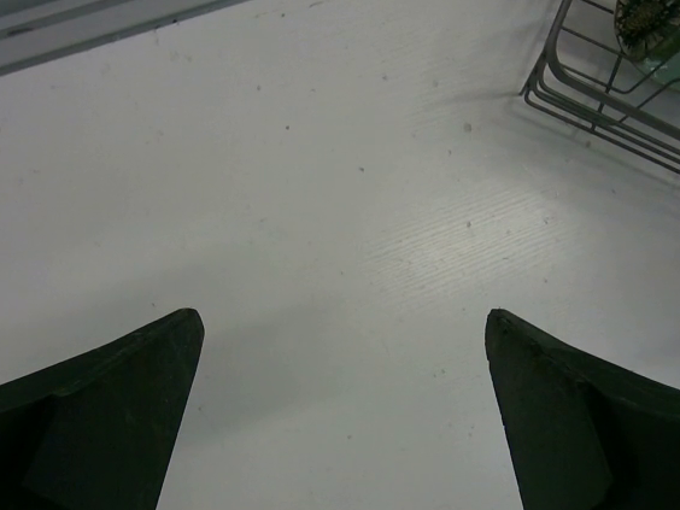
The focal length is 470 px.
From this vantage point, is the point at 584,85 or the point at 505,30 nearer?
the point at 584,85

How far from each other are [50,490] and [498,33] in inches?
17.09

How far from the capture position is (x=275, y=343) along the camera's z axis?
38.1cm

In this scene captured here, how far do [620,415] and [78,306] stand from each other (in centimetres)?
39.6

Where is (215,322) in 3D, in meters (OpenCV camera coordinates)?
(-0.099, 0.054, 0.378)

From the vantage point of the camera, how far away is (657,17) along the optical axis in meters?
0.355

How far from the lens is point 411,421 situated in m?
0.383

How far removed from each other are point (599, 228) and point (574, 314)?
77mm

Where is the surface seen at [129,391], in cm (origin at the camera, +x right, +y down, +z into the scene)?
(-4.6, 3.0, 10.4)

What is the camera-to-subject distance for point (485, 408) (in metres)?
0.385

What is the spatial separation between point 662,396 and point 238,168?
35.1 centimetres

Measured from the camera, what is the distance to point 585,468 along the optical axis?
8.2cm

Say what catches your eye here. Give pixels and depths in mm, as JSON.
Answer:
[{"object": "rack", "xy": [597, 104], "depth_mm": 397}]

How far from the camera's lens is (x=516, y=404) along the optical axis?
11.8 centimetres

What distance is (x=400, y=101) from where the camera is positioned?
39.4 centimetres

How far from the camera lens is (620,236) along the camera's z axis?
395 mm
